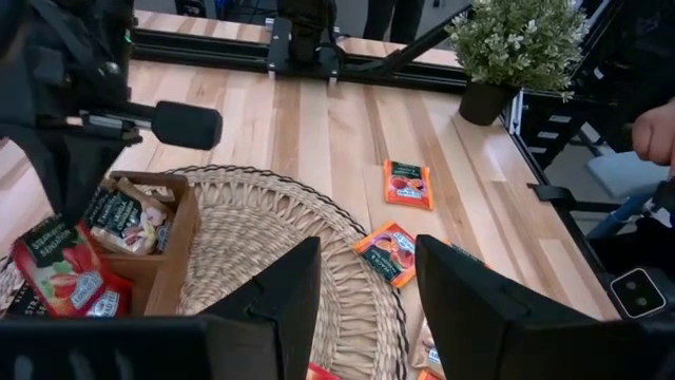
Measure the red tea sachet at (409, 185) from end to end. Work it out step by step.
True span ≈ 6.4 cm
Endpoints: (385, 181), (431, 189)
Span in the image = sqrt((431 - 385)^2 + (189 - 181)^2) = 47 px
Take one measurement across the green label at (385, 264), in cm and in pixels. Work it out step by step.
True span ≈ 4.2 cm
Endpoints: (369, 248), (397, 276)
Span in the image = sqrt((397 - 369)^2 + (276 - 248)^2) = 40 px
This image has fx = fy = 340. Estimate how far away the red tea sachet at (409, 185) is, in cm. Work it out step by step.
Distance = focal length * true span / span in the image = 340 * 6.4 / 47 = 46.3 cm
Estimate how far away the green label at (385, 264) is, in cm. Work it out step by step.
Distance = focal length * true span / span in the image = 340 * 4.2 / 40 = 35.7 cm
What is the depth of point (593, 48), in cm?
67.9
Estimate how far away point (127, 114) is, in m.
0.23
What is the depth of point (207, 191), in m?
0.40
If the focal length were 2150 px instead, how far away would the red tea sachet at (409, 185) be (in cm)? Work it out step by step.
Distance = focal length * true span / span in the image = 2150 * 6.4 / 47 = 292.8 cm
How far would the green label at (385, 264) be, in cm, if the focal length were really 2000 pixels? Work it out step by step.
Distance = focal length * true span / span in the image = 2000 * 4.2 / 40 = 210.0 cm
